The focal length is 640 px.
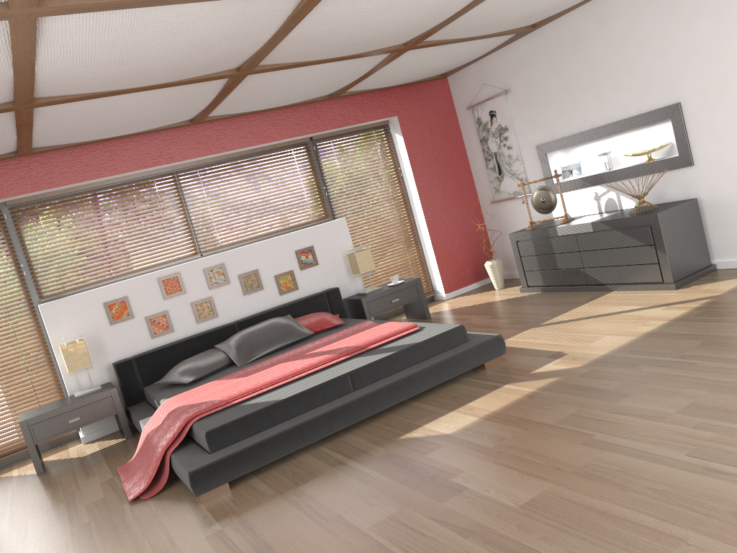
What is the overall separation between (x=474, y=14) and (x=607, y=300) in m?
2.45

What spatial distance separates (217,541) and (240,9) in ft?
8.31

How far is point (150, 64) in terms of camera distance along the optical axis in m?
3.51

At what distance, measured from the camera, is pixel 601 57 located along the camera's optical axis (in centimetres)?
551

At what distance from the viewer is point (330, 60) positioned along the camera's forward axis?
4.76m

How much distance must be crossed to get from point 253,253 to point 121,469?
2.39 metres

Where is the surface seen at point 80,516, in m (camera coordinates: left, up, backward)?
(1.64, -1.37, -3.64)

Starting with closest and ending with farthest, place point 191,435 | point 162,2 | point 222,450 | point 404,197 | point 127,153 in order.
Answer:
point 162,2 → point 222,450 → point 191,435 → point 127,153 → point 404,197

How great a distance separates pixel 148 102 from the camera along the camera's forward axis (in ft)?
14.4

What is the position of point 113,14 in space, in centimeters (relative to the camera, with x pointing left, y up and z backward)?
(113, 116, -282)

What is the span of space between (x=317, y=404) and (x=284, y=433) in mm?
323

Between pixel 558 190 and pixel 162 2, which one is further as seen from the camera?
pixel 558 190

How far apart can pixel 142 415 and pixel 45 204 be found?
2103 millimetres

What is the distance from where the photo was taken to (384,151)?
7.06m

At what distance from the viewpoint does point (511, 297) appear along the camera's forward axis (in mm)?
6340

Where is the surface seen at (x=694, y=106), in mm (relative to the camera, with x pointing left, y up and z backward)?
(-2525, 1317, -4937)

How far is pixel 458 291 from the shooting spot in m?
7.24

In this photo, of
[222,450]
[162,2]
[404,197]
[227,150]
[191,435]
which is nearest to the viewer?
[162,2]

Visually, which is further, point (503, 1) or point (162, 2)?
point (503, 1)

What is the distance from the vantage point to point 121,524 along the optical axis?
11.0 ft

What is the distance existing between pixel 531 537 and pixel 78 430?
15.0 ft

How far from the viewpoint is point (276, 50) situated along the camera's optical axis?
13.5 feet

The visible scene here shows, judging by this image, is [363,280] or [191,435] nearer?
[191,435]
